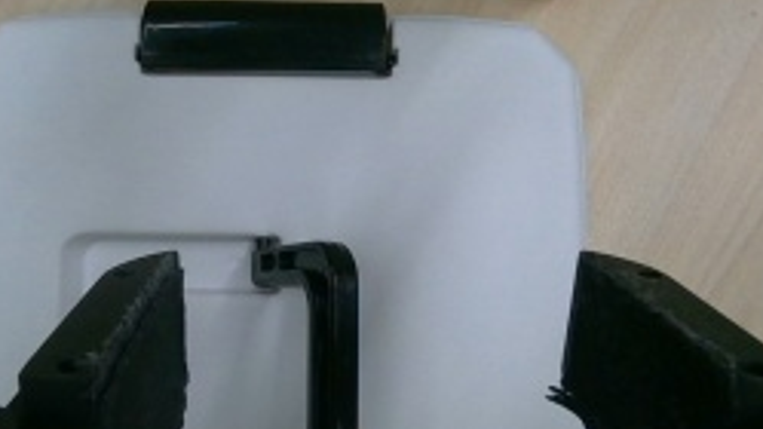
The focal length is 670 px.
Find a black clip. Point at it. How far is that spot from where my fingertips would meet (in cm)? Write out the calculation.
Where the fingertips would meet: pixel (375, 298), depth ≈ 11.4 cm
Black clip: pixel (265, 35), depth ≈ 18.1 cm
Forward = object depth − fingertip depth = 18.1 − 11.4 = 6.7 cm
Right of the fingertips ≈ -2.4 cm
Down from the fingertips ≈ -6.7 cm
Straight-line distance = √(forward² + right² + down²) = √(6.7² + (-2.4)² + (-6.7)²) = 9.8 cm
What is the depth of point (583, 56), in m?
0.210
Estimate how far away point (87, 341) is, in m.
0.078
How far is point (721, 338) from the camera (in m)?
0.075
